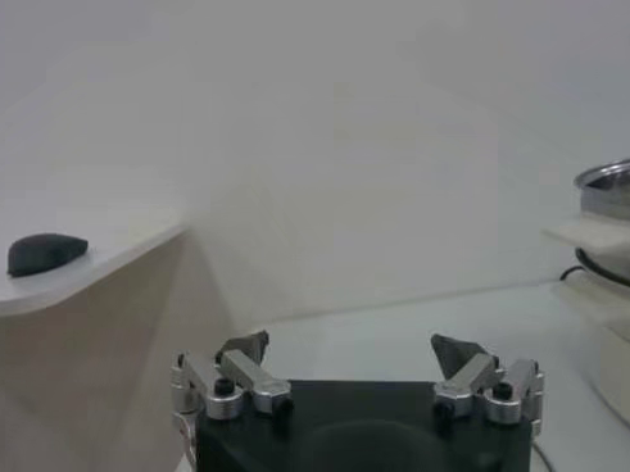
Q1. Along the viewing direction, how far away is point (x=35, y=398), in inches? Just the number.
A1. 34.8

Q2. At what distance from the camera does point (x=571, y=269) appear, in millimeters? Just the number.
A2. 681

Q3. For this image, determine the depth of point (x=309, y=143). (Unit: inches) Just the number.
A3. 26.6

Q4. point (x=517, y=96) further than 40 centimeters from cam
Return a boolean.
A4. True

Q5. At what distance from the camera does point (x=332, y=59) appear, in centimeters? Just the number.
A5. 63.8

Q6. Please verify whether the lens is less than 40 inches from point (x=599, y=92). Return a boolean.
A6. True

